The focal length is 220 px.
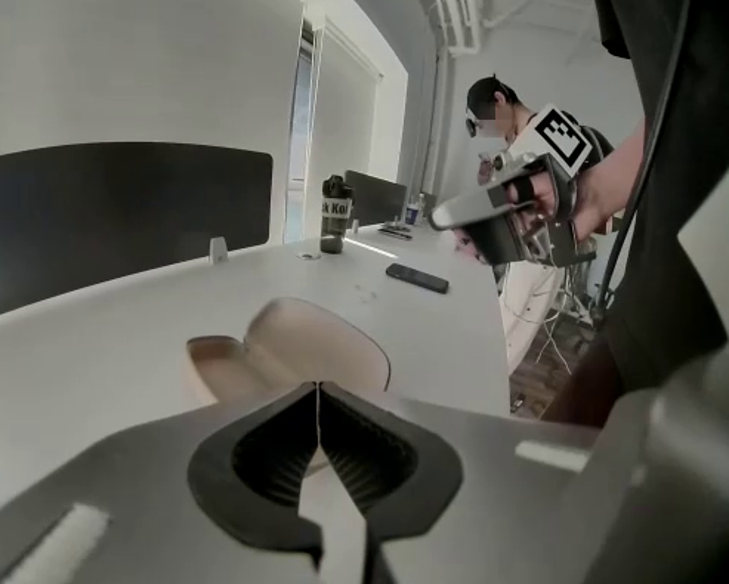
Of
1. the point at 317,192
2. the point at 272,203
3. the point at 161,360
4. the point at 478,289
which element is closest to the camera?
the point at 161,360

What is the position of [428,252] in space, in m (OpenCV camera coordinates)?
(0.244, -0.149, 0.843)

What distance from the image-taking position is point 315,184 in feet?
3.132

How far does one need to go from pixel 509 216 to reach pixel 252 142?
0.749 meters

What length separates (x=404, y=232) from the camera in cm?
113.0

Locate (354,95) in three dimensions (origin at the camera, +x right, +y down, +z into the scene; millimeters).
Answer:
(-12, -1098, 995)

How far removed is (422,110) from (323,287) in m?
2.178

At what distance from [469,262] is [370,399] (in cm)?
86.0

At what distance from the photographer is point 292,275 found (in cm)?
44.0

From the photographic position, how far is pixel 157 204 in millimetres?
267

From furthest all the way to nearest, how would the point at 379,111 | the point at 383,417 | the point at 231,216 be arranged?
the point at 379,111
the point at 231,216
the point at 383,417

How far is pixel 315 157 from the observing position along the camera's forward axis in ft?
2.930

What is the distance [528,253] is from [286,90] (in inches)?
35.86

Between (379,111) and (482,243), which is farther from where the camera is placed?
(379,111)

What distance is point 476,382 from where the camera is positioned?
0.881 feet

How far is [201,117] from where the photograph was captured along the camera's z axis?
397mm

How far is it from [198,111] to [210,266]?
44.7 centimetres

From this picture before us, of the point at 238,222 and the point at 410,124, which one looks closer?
the point at 238,222

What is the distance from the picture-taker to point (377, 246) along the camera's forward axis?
793mm

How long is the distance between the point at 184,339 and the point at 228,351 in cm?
7.5

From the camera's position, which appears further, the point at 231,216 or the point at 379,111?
the point at 379,111

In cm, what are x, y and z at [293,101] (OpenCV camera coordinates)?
(-24.9, -75.3, 67.1)

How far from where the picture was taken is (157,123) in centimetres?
30.2
